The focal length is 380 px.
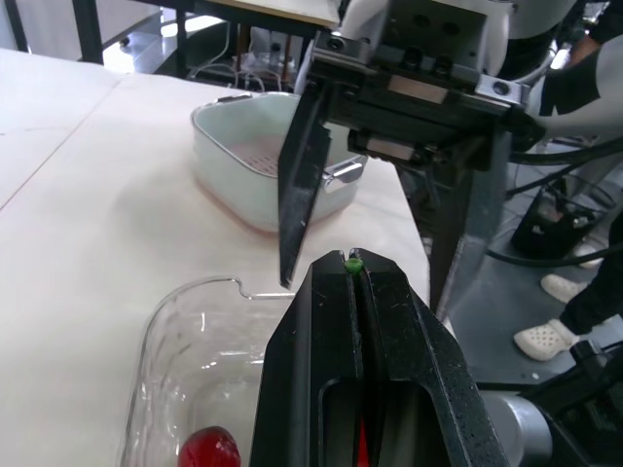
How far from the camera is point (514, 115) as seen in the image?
0.416ft

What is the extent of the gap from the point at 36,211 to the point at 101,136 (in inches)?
5.72

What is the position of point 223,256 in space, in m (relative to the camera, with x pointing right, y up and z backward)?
(-0.078, -0.021, -0.332)

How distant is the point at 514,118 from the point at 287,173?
0.078 meters

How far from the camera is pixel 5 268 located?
0.923ft

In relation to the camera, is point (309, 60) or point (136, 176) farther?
point (136, 176)

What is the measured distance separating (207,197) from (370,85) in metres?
0.289

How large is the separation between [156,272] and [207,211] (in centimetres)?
9.0

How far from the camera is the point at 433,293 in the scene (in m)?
0.121

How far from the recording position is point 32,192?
351mm

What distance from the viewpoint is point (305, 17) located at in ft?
3.441

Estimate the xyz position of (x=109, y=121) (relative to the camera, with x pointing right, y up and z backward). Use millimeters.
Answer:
(-255, 139, -475)

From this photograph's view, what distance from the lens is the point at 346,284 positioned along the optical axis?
7.4cm

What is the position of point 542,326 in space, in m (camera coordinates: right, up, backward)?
(0.759, -0.311, -1.250)

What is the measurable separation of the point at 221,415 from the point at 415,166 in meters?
0.185

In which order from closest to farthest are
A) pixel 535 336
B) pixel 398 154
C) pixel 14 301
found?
pixel 398 154 < pixel 14 301 < pixel 535 336

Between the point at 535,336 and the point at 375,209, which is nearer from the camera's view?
the point at 375,209

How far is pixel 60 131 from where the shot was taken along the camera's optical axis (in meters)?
0.436

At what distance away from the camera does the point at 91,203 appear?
354 millimetres

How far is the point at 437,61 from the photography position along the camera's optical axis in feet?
0.413

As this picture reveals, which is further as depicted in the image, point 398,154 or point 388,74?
point 398,154

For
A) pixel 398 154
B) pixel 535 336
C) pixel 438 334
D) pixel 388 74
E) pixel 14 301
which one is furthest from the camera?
pixel 535 336
